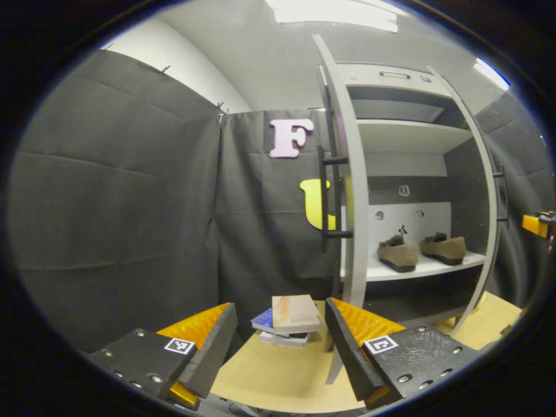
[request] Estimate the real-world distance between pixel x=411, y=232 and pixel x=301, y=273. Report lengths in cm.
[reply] Approximately 69.8 cm.
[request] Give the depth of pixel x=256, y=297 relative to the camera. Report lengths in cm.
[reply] Roughly 113.7 cm from the viewpoint.
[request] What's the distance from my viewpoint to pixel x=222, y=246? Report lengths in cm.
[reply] 121.8 cm, roughly.
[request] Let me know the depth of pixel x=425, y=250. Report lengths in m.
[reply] Estimated at 0.473 m.
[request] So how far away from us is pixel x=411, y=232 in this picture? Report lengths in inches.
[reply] The camera is 25.4 in from pixel x=411, y=232.
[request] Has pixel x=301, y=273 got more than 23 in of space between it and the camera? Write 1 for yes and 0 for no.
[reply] 1
